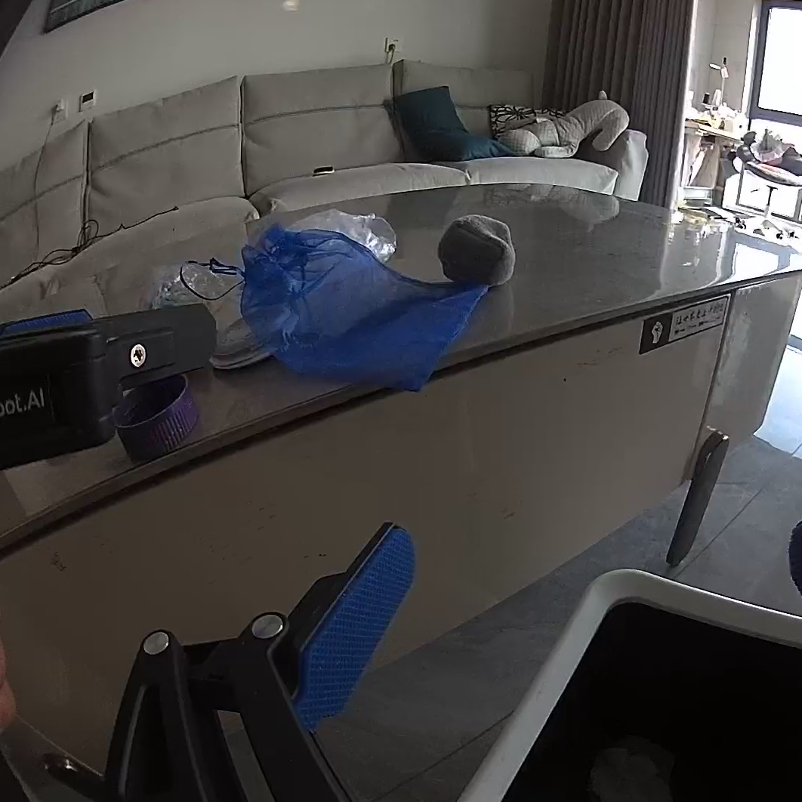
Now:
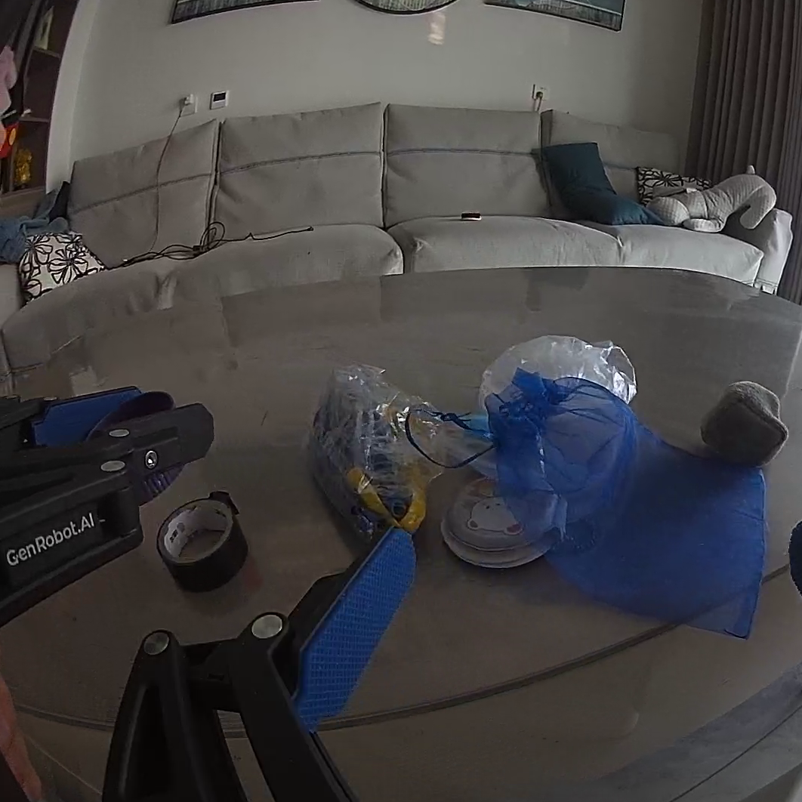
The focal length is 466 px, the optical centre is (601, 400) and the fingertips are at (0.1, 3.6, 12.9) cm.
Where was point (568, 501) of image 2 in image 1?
[297, 314]
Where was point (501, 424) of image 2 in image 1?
[250, 264]
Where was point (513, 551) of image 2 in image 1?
[248, 352]
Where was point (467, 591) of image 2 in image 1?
[217, 389]
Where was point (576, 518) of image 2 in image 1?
[305, 327]
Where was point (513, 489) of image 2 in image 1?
[251, 307]
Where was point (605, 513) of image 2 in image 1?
[330, 322]
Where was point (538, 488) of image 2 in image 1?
[270, 304]
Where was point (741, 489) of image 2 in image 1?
[461, 297]
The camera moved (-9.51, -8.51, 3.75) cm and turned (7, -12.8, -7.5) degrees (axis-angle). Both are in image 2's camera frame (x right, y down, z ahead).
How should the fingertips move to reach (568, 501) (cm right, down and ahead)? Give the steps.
Same point in image 1: (297, 314)
Lens distortion: too large to triangulate
Depth by eye ~ 21.0 cm
Right of the camera = (x - centre x) * depth / focal length = (568 - 601) * 21.0 / 466 = -1.5 cm
Down from the camera = (y - centre y) * depth / focal length = (501 - 400) * 21.0 / 466 = 4.6 cm
From the fingertips = (right, down, depth) - fingertips = (-1.5, 4.6, 21.0) - (0.1, 3.6, 12.9) = (-1.6, 1.0, 8.1) cm
Would the fingertips close on that exact spot? no
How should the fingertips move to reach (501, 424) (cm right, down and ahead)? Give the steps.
Same point in image 1: (250, 264)
Lens distortion: too large to triangulate
Depth by eye ~ 21.8 cm
Right of the camera = (x - centre x) * depth / focal length = (501 - 601) * 21.8 / 466 = -4.7 cm
Down from the camera = (y - centre y) * depth / focal length = (424 - 400) * 21.8 / 466 = 1.1 cm
From the fingertips = (right, down, depth) - fingertips = (-4.7, 1.1, 21.8) - (0.1, 3.6, 12.9) = (-4.8, -2.5, 8.9) cm
Would the fingertips close on that exact spot? no
